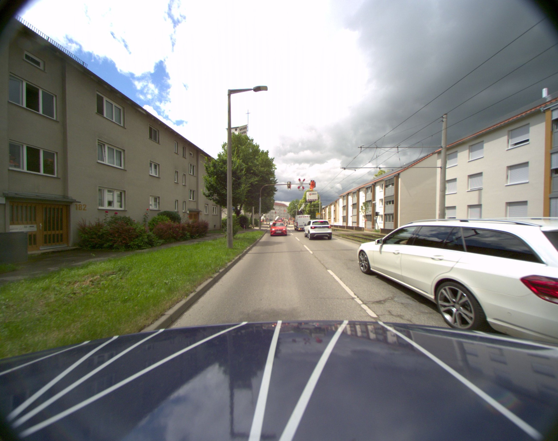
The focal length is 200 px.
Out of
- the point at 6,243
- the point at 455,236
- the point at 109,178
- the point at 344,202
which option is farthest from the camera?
the point at 344,202

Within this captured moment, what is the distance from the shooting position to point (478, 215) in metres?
16.7

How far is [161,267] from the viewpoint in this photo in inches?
223

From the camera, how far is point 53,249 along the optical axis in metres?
8.91

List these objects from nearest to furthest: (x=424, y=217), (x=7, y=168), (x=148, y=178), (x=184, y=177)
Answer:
(x=7, y=168), (x=148, y=178), (x=184, y=177), (x=424, y=217)

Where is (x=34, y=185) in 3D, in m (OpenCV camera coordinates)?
(-10.51, -1.58, 8.40)

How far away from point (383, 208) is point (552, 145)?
20.5m

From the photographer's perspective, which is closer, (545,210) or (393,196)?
(545,210)

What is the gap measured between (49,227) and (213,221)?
649 inches

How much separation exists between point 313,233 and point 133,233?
10984mm

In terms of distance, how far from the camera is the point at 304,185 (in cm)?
2331

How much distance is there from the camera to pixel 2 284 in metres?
4.94

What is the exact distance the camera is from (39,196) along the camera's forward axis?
8.53 meters

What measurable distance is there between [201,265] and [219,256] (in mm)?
1427

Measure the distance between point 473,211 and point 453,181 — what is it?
12.1ft

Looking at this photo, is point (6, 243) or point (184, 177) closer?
point (6, 243)

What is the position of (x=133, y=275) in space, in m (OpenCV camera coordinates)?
(-3.76, 1.36, 5.03)

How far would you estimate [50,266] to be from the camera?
6868 millimetres

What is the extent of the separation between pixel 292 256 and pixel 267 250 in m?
2.44

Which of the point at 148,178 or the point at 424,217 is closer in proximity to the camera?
the point at 148,178

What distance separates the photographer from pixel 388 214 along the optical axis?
98.2 ft

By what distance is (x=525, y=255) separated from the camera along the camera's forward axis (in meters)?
2.09

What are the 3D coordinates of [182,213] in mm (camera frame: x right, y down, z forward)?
(-9184, -870, 18329)
